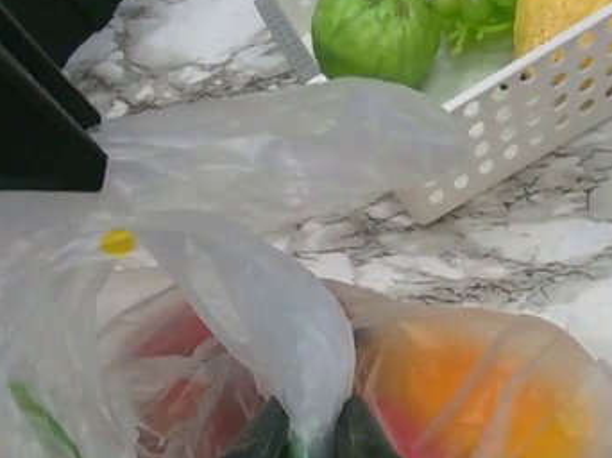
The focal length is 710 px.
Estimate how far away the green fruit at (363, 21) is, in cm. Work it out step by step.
Actual size ~ 7.1 cm
Endpoints: (312, 15), (439, 32)
Size in the image = sqrt((439 - 312)**2 + (32 - 15)**2) = 128 px
Distance from the camera = focal length * actual size / size in the image = 710 * 7.1 / 128 = 39.4 cm
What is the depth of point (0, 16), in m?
0.191
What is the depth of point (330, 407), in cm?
13.3
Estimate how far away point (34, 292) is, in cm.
21.0
